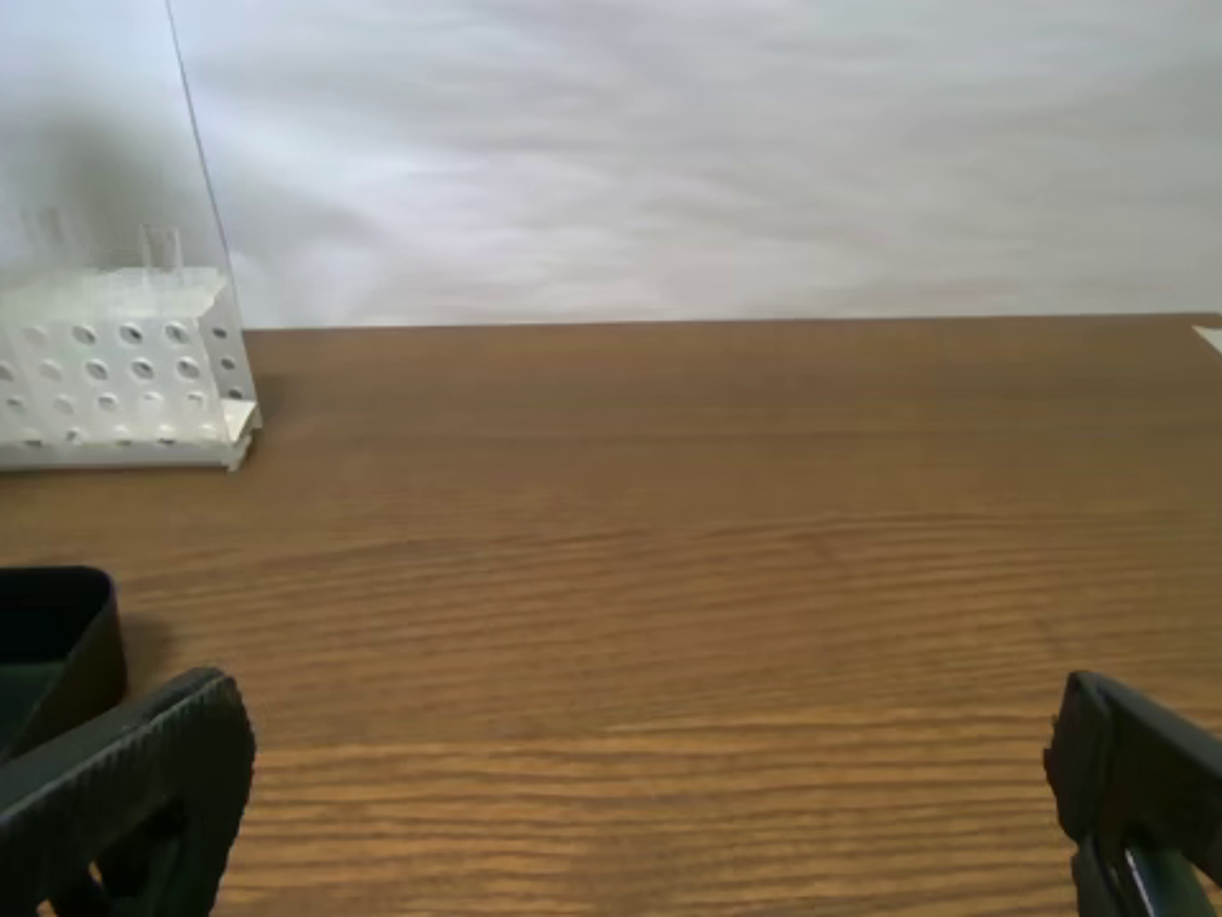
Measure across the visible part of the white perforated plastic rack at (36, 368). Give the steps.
Real span ≈ 10.2 cm
Edges: (44, 271), (50, 467)
Span in pixels = √((50 - 44)² + (467 - 271)²) = 196 px
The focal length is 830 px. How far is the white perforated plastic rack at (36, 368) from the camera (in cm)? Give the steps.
Distance = focal length · real span / span in pixels = 830 · 10.2 / 196 = 43.2 cm
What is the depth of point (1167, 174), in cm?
61.8
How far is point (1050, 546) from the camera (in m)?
0.414
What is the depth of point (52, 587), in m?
0.308
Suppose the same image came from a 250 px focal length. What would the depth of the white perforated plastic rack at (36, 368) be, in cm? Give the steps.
Distance = focal length · real span / span in pixels = 250 · 10.2 / 196 = 13.0 cm
